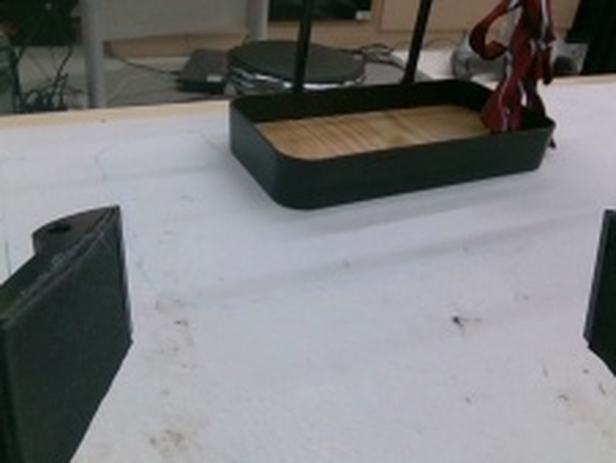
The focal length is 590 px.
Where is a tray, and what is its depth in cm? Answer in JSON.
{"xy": [391, 164], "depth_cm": 33.6}
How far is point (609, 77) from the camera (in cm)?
66.1
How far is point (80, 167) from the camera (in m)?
0.35
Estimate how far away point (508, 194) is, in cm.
36.9
